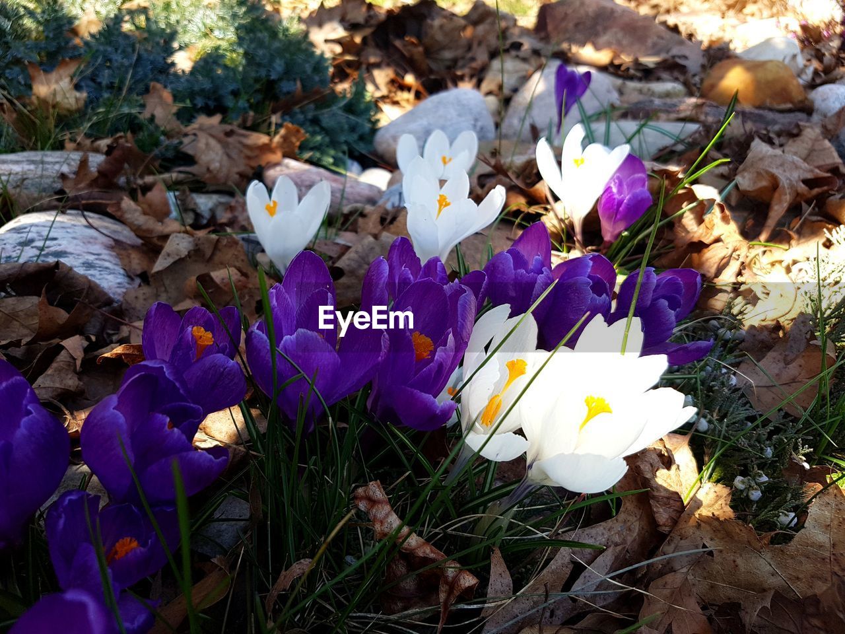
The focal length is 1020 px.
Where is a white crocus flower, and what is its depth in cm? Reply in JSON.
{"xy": [597, 408], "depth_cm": 29.9}
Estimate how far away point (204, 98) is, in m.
0.617
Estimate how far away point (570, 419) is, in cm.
29.7
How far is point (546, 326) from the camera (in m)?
0.342
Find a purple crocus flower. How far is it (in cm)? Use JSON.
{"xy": [309, 344], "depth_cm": 30.4}
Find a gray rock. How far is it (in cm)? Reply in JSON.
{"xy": [438, 117], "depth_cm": 68.9}
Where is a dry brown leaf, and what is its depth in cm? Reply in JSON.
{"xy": [232, 150], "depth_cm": 56.5}
